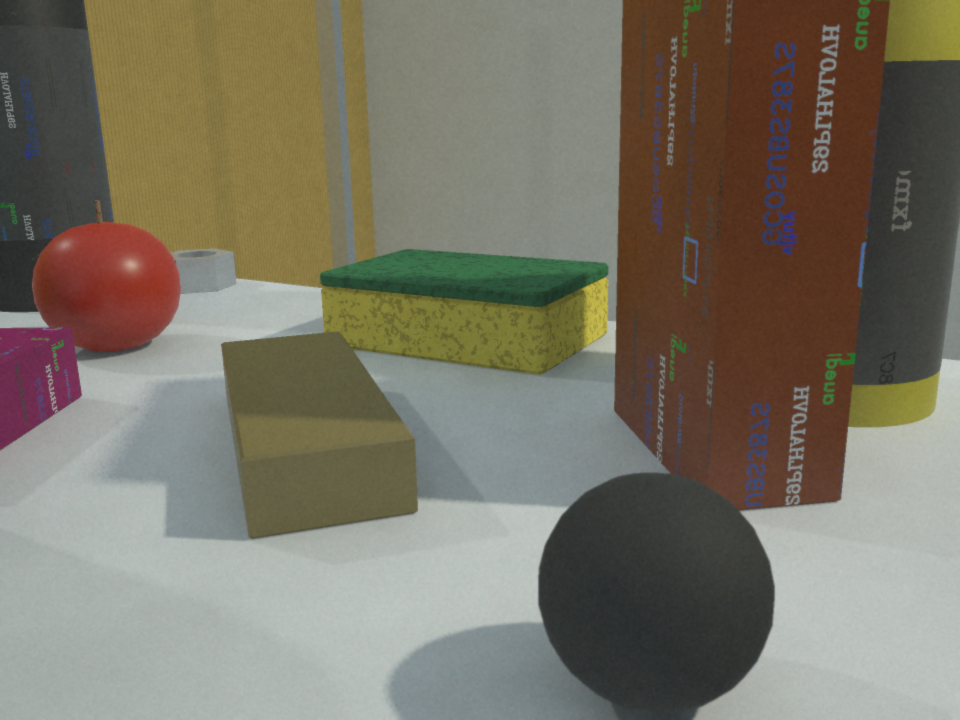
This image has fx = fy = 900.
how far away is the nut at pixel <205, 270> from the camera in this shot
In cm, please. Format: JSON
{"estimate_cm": 54.1}
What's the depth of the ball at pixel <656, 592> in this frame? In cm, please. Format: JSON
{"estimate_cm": 14.6}
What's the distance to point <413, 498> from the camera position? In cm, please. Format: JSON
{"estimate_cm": 24.5}
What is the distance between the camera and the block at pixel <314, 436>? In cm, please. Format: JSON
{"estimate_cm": 24.2}
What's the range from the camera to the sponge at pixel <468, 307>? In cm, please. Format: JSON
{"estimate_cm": 37.4}
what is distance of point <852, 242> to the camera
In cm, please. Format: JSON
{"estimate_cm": 22.8}
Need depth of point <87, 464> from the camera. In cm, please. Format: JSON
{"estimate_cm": 28.7}
